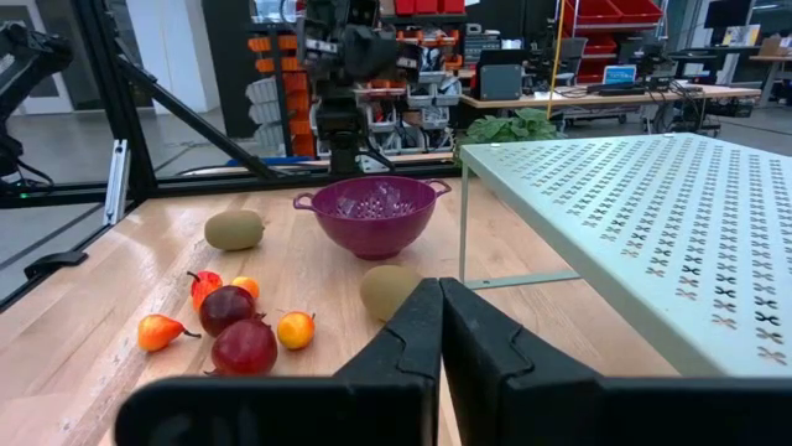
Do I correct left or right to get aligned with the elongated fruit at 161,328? left
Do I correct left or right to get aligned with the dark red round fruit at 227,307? left
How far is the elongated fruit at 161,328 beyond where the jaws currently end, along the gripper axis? 19.4 cm
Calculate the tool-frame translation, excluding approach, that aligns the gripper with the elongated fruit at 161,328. 21.5 cm left / 14.9 cm down
